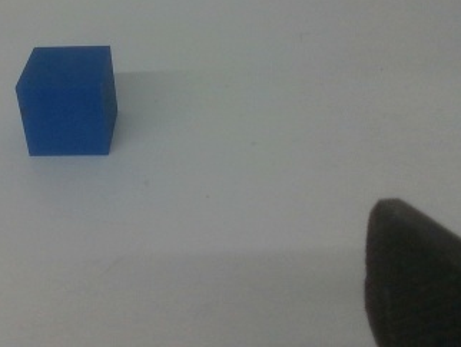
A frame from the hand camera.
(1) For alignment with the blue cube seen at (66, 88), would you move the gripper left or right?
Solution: Left
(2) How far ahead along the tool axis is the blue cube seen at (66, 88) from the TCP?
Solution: 23.8 cm
